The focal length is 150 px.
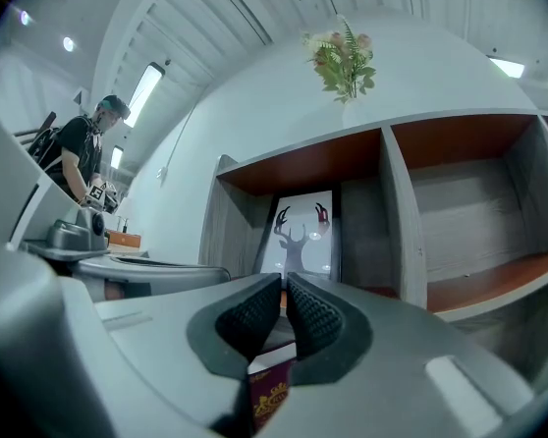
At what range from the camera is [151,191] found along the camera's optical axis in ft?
3.675

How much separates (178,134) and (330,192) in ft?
5.174

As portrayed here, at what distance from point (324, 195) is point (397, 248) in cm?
15.6

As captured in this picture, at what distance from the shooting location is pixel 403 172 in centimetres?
11.4

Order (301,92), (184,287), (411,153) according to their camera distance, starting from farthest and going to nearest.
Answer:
(301,92), (411,153), (184,287)

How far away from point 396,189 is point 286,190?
229 mm

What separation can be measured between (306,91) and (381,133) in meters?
0.422

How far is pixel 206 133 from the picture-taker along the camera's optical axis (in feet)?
2.451

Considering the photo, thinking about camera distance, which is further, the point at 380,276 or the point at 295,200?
the point at 295,200

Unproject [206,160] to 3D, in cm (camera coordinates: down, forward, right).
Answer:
(-26.6, 63.4, -31.8)

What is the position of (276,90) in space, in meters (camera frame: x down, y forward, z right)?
(-0.533, 0.491, 0.000)

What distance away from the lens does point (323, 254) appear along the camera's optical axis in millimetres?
218

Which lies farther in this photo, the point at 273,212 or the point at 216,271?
the point at 273,212

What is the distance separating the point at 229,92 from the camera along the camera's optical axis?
2.582 feet

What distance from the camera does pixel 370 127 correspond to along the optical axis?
13.7 cm

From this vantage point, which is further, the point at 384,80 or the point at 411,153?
the point at 384,80

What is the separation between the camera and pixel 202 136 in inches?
29.97

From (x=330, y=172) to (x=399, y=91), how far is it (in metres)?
0.318

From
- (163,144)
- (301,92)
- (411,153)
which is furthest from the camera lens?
(163,144)

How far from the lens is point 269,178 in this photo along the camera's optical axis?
0.285 metres

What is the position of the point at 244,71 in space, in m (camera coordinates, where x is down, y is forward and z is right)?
(-1.114, 0.815, -0.257)

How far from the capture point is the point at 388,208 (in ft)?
0.607
